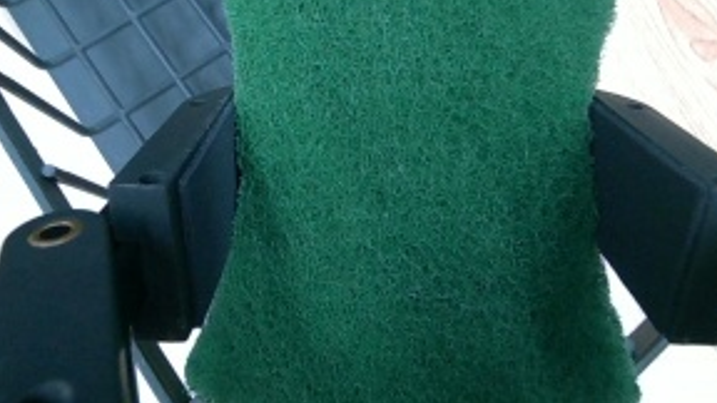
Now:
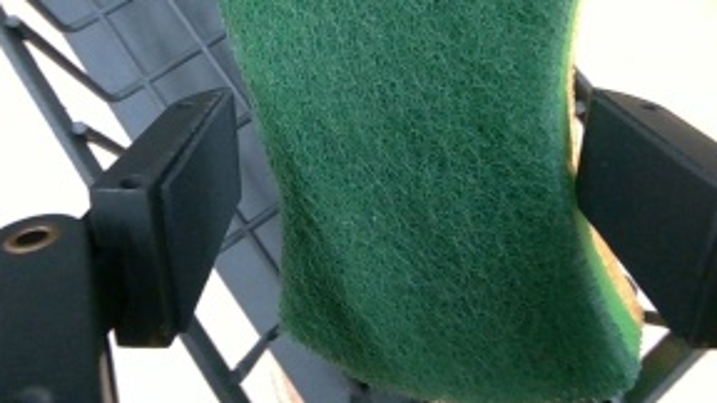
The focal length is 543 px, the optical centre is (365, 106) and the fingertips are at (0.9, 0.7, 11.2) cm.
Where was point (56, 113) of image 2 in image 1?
[25, 157]
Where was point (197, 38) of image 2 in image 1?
[172, 71]
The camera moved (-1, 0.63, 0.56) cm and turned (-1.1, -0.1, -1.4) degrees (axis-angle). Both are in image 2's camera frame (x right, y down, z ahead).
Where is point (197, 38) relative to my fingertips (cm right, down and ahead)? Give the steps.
Match in image 1: (172, 71)
Lens distortion: small
Corrected for the turn = (172, 71) rotated by (1.1, 0.1, 1.4) degrees = (174, 56)
Parallax in x = 174 - 197 = -23 px
Pixels from centre = 174 - 365 = -191 px
Depth = (focal length · move right - pixels from centre · move ahead) / parallax = (543 · (-1) - (-191) · 0.56) / (-23) = (-543 - (-106.96)) / (-23) = -436.04 / (-23) = 19.0 cm
Right of the camera = (x - centre x) · depth / focal length = (197 - 365) · 19.0 / 543 = -5.9 cm
Down from the camera = (y - centre y) · depth / focal length = (38 - 106) · 19.0 / 543 = -2.4 cm
Offset = (right, down, depth) - fingertips = (-5.9, -2.4, 19.0) - (0.9, 0.7, 11.2) = (-6.8, -3.1, 7.8) cm
Between the fingers? no
